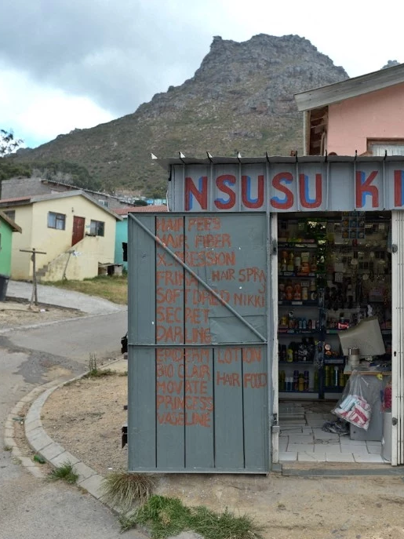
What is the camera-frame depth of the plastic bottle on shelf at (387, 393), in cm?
569.1
